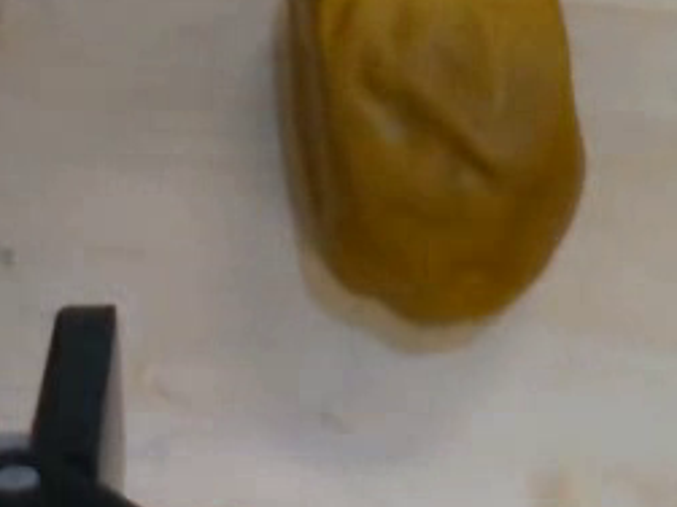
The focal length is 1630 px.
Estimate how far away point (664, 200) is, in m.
0.357
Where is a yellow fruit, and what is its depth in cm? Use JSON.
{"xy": [435, 146], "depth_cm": 31.8}
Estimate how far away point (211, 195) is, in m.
0.369
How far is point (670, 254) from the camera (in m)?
0.353
